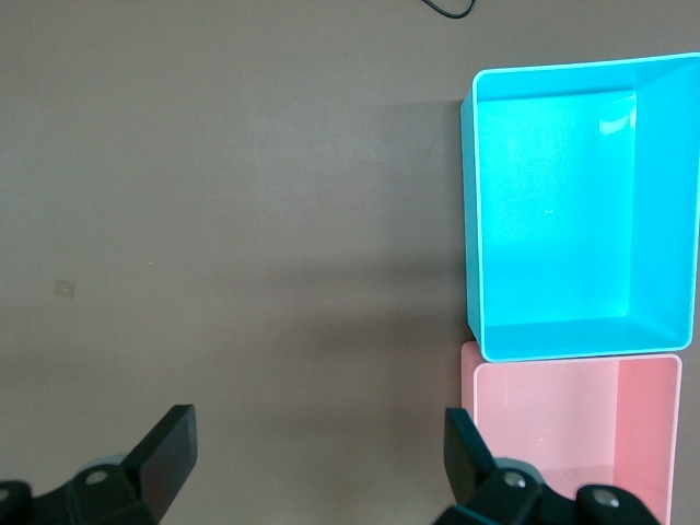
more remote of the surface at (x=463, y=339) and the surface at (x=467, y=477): the surface at (x=463, y=339)
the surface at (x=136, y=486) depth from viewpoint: 0.112 metres
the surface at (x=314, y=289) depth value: 0.578 metres
